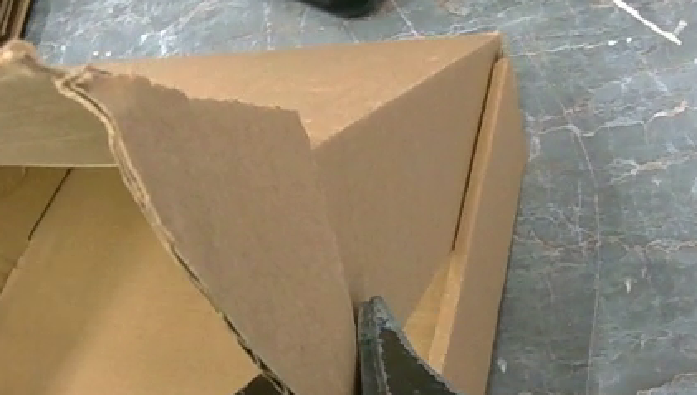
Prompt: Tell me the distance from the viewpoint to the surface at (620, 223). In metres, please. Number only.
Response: 0.284

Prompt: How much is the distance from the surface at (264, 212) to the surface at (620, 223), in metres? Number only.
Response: 0.218

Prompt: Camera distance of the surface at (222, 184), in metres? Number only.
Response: 0.095

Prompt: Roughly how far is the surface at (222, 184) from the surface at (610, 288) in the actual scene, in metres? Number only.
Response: 0.219

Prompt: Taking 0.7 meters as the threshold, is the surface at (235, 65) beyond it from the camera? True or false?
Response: false

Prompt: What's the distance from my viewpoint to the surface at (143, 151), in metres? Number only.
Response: 0.083

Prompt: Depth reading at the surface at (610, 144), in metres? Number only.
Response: 0.299

